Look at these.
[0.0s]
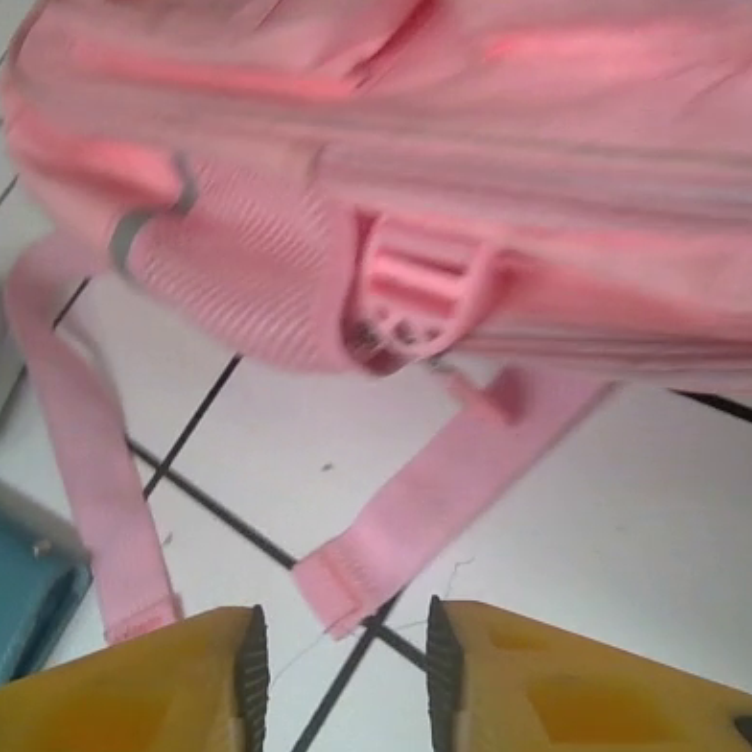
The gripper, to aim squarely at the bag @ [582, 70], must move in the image up.
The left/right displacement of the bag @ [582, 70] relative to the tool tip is 51mm right.
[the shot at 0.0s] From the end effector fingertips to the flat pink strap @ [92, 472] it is 211mm.
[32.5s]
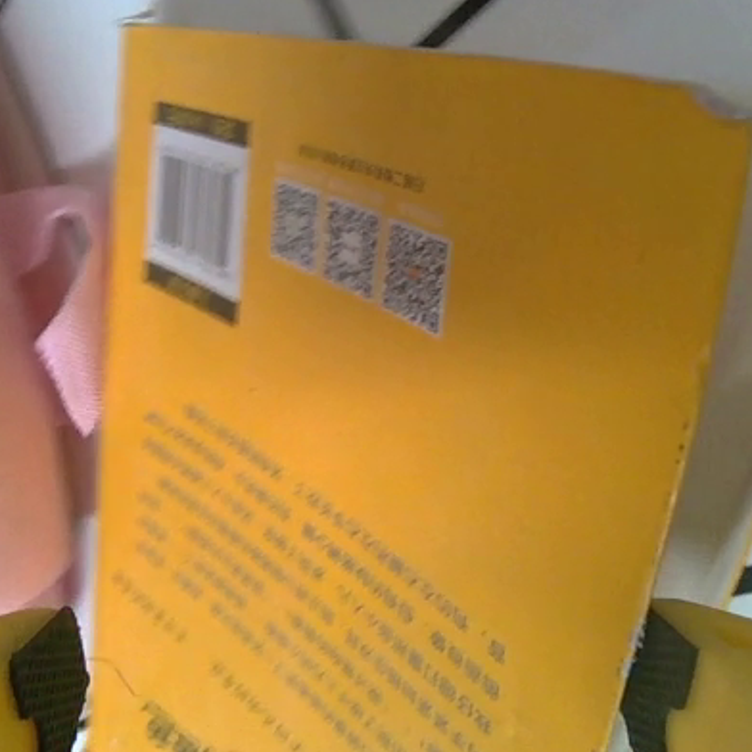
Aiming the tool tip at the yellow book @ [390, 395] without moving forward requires 6mm right and 19mm up.
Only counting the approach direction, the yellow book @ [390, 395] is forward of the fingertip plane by 28mm.
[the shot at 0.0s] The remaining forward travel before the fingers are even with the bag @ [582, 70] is 105mm.
